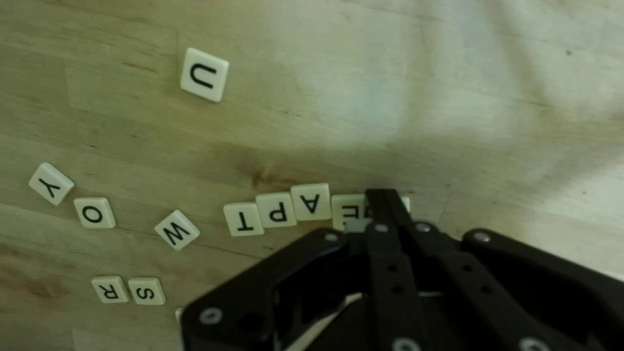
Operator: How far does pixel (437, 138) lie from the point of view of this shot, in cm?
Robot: Roughly 15.9 centimetres from the viewpoint.
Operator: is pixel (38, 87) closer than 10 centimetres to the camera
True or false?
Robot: False.
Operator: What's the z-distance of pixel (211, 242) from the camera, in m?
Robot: About 0.201 metres.
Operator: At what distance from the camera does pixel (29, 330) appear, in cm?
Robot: Pixel (29, 330) sits about 25.8 centimetres away.
